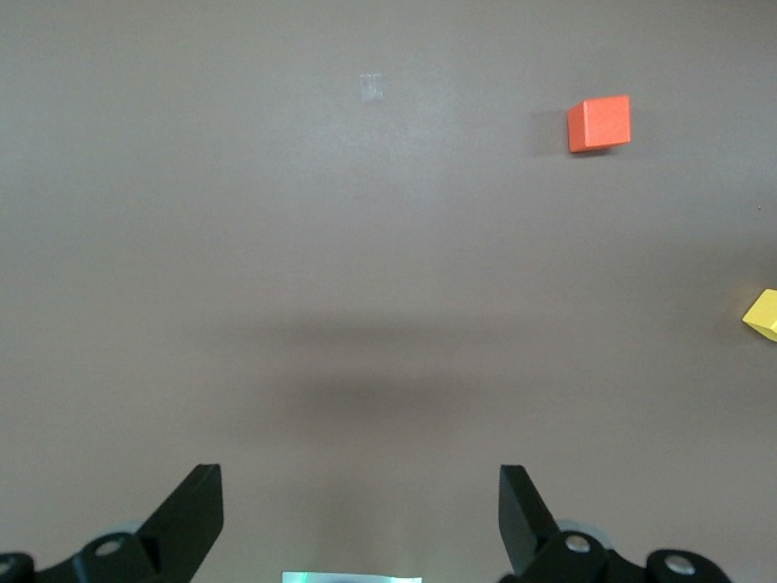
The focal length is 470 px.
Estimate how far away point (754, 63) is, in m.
0.54
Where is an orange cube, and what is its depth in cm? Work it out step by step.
Position in the image: (600, 120)
Endpoints: (596, 99), (602, 148)
Apparent size = sqrt((602 - 596)^2 + (148 - 99)^2) = 49 px
True size: about 5.2 cm
Distance = focal length * true size / apparent size = 470 * 5.2 / 49 = 49.9 cm
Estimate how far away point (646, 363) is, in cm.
60.3
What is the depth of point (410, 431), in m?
0.62
